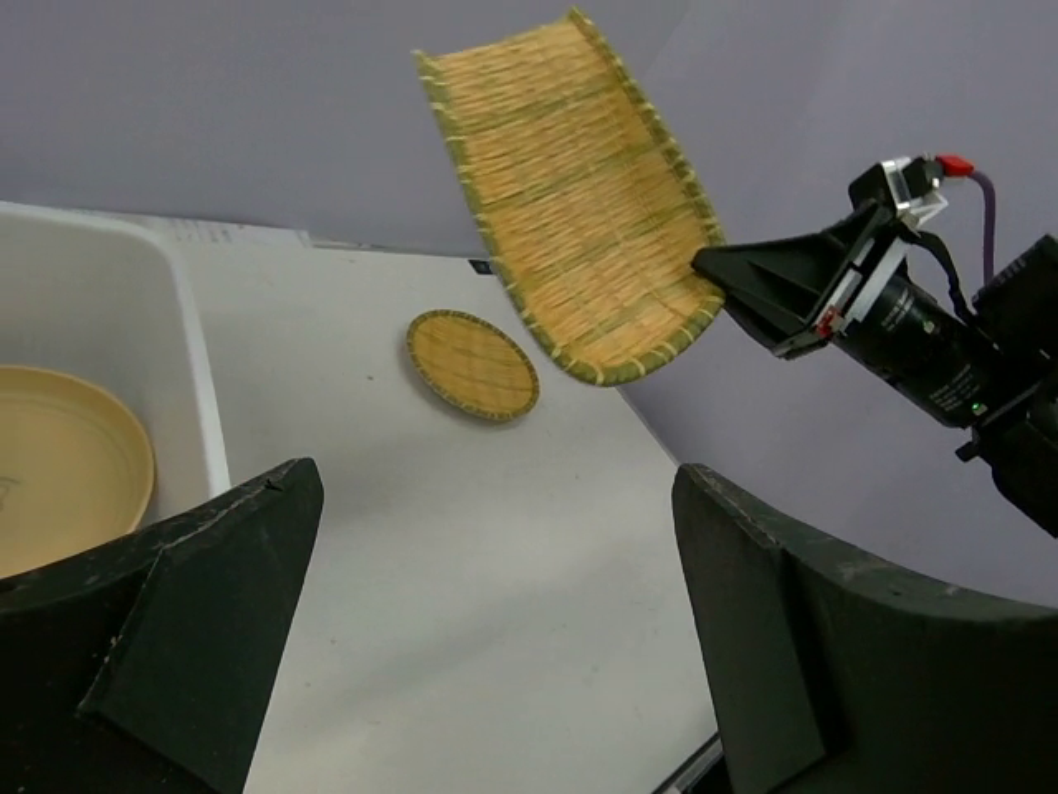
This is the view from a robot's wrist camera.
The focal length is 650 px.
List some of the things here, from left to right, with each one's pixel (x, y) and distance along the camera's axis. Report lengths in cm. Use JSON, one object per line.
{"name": "round wooden plate", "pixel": [78, 473], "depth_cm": 43.2}
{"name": "white plastic bin", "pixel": [106, 303], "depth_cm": 46.7}
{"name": "round woven bamboo tray", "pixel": [463, 358], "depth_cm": 81.4}

